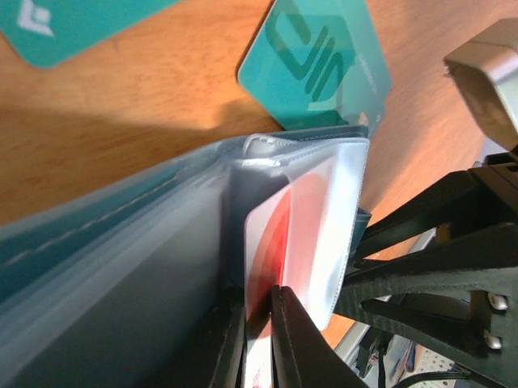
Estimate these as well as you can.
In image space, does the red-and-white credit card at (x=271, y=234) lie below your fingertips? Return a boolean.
false

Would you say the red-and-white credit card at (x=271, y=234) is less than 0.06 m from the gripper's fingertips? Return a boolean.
true

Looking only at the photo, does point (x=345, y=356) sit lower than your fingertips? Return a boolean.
true

